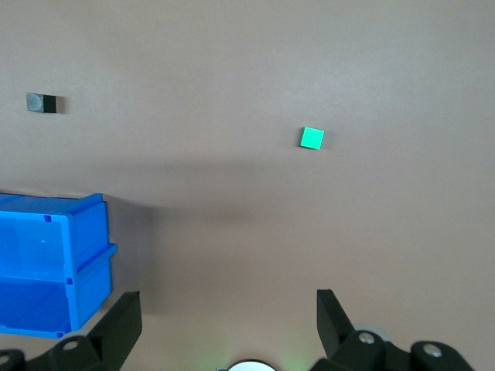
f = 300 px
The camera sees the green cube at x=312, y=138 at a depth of 552 mm.
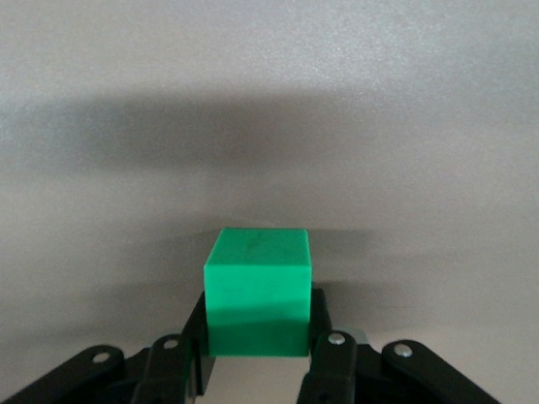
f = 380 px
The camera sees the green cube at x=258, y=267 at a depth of 124 mm.
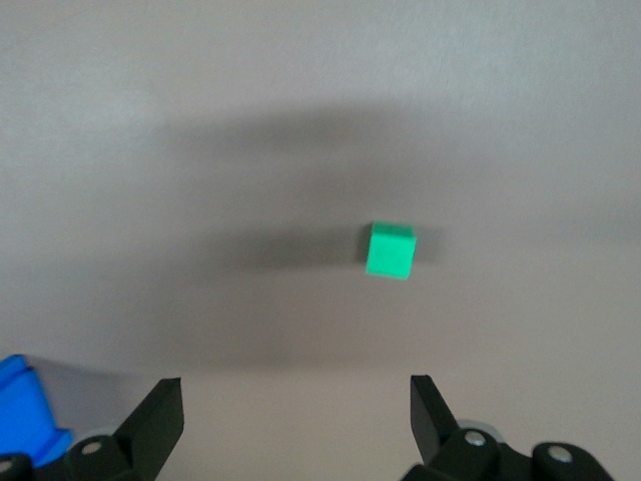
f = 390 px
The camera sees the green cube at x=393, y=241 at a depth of 327 mm.
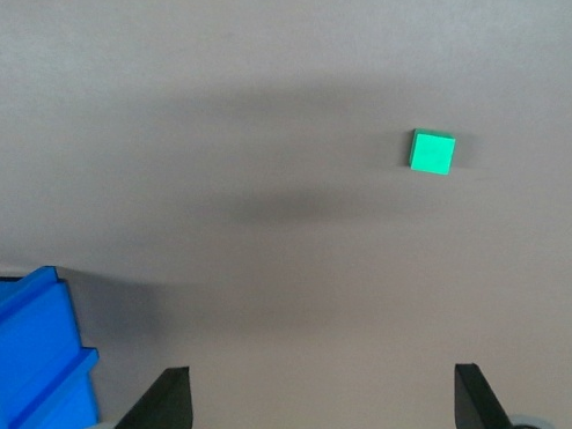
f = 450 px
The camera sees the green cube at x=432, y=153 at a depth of 429 mm.
